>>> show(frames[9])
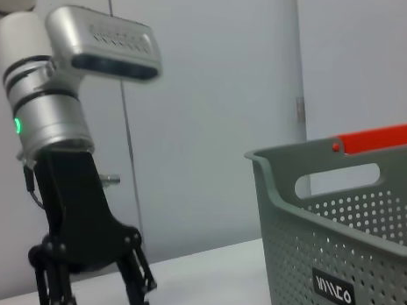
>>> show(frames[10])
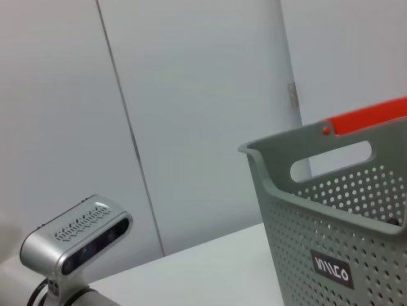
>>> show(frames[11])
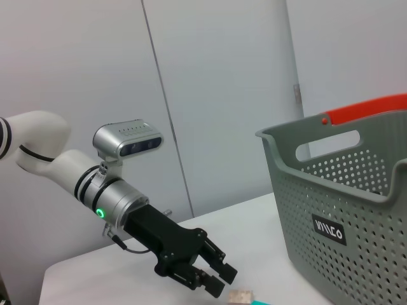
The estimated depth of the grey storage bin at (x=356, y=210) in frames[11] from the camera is 35 centimetres.
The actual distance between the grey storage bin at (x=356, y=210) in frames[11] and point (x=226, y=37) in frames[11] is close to 58 centimetres.
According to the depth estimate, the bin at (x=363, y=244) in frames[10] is 36 centimetres from the camera.
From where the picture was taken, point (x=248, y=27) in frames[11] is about 84 centimetres away.
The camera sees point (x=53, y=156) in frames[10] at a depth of 81 centimetres.
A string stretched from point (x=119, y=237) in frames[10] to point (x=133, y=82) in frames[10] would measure 42 centimetres.
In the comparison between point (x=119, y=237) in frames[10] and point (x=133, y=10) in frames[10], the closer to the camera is point (x=119, y=237) in frames[10].
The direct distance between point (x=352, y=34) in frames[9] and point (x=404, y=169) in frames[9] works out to 24 centimetres.
